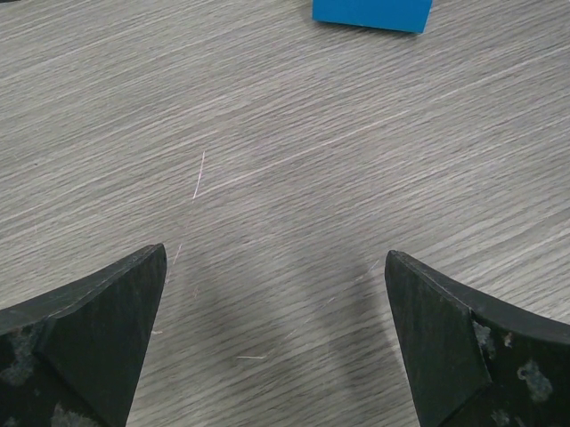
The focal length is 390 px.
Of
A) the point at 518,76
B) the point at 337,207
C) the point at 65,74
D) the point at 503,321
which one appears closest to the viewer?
the point at 503,321

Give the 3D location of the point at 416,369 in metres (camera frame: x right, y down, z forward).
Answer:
(0.040, 0.048, 0.117)

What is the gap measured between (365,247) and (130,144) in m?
0.139

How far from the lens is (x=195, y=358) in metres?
0.171

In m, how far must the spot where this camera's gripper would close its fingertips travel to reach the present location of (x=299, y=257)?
0.037

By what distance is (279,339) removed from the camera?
6.76 inches

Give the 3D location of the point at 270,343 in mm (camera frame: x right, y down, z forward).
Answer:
(-7, 58, 171)

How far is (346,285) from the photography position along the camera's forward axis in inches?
7.02

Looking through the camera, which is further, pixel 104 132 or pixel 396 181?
pixel 104 132

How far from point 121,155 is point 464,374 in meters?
0.193

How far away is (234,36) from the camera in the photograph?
23.6cm

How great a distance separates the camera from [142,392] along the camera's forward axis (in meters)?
0.167

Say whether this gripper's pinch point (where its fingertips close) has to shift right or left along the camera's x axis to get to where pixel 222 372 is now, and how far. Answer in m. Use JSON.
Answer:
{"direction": "left", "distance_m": 0.023}

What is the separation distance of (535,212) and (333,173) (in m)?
0.099

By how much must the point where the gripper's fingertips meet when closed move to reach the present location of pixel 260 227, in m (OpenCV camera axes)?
(-0.007, -0.011, 0.042)

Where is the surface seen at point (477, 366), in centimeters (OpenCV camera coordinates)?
(4.1, 3.3, 8.2)

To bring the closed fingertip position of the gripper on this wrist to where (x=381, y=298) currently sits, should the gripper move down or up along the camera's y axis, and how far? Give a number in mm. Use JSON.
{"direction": "down", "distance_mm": 21}

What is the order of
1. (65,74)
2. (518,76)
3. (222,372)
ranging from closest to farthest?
(222,372) → (518,76) → (65,74)

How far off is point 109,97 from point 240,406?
184 mm

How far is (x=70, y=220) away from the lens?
199 millimetres

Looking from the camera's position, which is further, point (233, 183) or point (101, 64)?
point (101, 64)

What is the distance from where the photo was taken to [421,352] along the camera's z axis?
113 mm

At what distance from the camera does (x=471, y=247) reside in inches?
7.12

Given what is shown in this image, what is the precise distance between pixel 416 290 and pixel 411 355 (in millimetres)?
22

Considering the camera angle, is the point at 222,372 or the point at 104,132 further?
the point at 104,132

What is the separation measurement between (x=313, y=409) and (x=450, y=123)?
6.19 inches

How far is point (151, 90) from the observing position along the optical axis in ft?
0.740
